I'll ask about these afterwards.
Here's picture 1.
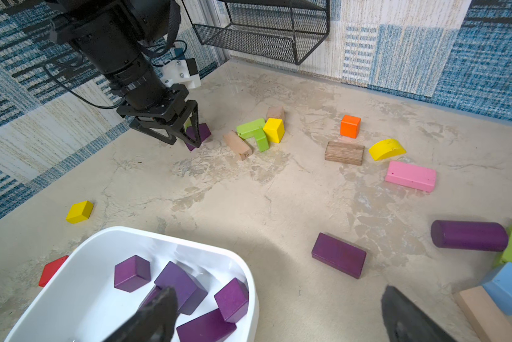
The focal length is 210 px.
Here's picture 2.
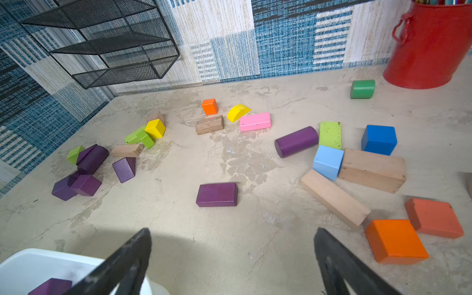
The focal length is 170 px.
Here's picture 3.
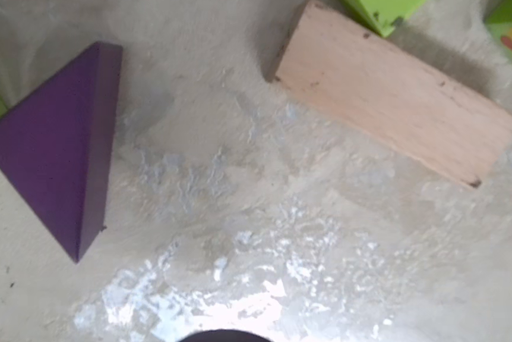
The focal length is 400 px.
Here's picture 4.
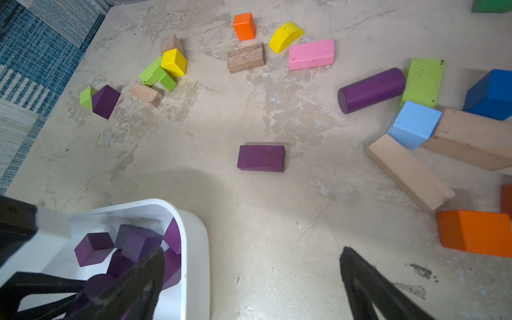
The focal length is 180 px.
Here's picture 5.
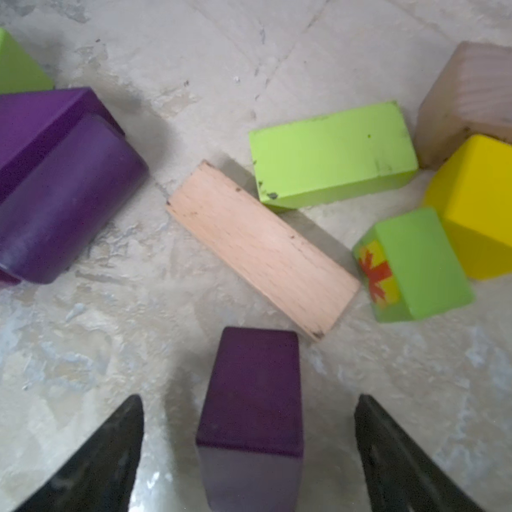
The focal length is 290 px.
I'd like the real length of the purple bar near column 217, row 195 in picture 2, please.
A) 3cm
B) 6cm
B)
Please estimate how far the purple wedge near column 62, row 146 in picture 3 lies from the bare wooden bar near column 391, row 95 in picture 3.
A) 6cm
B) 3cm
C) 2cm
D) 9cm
D)
